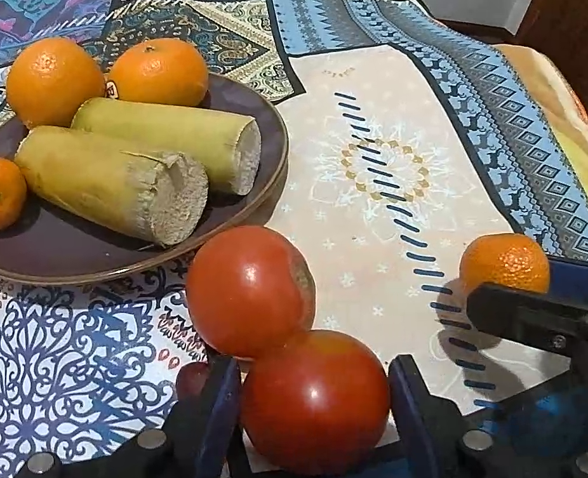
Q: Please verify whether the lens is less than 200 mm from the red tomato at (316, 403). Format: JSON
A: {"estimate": true}
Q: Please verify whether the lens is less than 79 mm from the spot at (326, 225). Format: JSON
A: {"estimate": false}
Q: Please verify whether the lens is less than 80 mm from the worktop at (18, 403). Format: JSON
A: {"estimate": false}
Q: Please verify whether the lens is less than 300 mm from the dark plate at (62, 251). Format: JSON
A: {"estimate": true}
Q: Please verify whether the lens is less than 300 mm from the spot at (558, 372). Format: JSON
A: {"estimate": true}
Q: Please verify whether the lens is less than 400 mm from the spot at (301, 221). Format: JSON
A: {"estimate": true}
